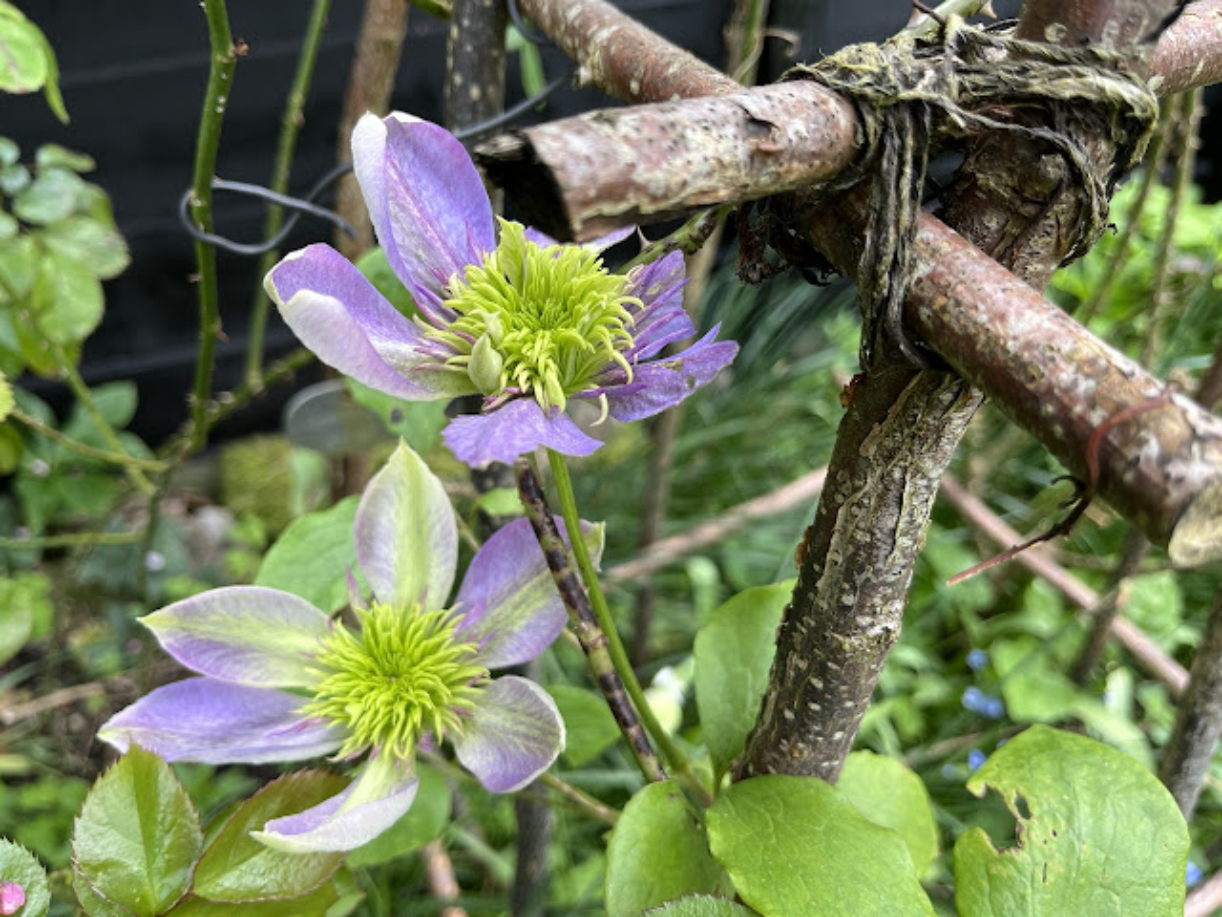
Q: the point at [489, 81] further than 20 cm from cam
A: yes
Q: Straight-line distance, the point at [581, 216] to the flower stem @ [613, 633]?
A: 11.6 cm
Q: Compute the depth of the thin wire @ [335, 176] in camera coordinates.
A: 38.1 cm
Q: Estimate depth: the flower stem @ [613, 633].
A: 26.0 cm
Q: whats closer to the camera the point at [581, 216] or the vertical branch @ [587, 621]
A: the point at [581, 216]
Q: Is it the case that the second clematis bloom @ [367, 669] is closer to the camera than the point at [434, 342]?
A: no
